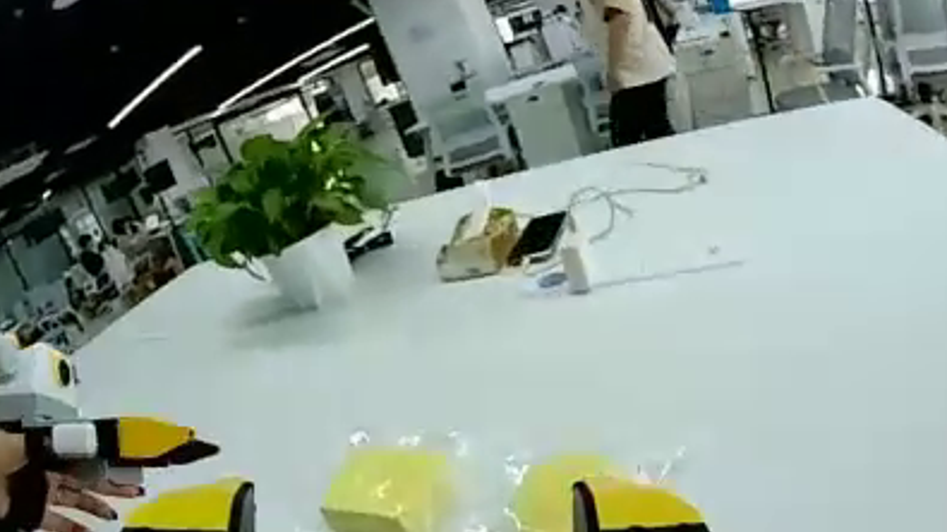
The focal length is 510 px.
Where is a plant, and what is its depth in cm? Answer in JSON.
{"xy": [298, 188], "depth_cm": 85.4}
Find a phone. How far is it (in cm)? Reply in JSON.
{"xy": [543, 231], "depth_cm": 78.8}
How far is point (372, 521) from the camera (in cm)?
34.3
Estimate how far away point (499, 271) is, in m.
0.74
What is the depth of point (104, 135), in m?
5.01
